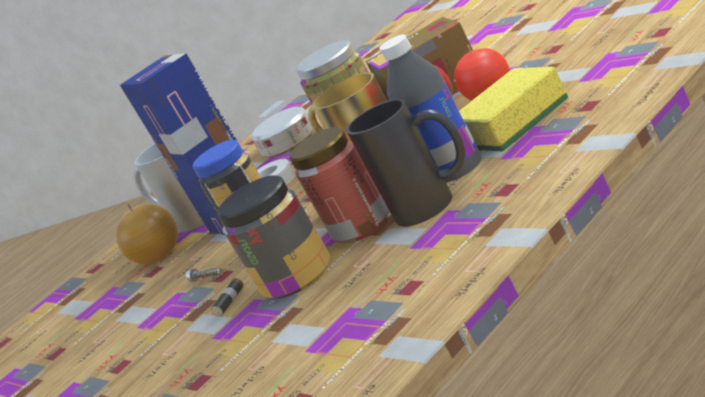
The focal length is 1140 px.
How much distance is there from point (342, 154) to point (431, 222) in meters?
0.114

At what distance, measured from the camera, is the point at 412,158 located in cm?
113.3

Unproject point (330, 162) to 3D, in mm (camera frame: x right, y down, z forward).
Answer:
(-23, -36, 1157)

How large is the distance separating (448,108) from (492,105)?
2.67 inches

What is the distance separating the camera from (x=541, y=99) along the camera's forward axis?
123.6cm

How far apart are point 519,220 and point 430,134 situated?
0.175m

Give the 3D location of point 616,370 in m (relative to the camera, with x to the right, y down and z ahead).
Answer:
(0.549, 0.357, 2.368)

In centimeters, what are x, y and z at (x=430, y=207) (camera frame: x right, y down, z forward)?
(7.8, 0.9, 115.1)

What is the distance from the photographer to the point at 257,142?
5.190ft

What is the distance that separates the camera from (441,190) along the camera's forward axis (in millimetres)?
1156

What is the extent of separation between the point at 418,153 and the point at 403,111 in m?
0.045

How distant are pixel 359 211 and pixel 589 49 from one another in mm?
381

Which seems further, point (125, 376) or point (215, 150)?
point (215, 150)

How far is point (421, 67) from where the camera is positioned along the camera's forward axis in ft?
3.859

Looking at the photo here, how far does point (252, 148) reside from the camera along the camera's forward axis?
166.8 centimetres

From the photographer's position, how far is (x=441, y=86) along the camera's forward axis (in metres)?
1.185

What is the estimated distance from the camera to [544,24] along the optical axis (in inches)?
59.81

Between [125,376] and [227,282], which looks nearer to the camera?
[125,376]

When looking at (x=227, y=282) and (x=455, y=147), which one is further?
(x=227, y=282)

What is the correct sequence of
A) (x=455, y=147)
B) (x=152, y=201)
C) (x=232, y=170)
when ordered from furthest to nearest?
(x=152, y=201), (x=232, y=170), (x=455, y=147)

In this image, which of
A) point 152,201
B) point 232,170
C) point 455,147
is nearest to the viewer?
point 455,147

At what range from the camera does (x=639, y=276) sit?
8.653 feet

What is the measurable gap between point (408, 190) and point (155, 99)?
352 mm
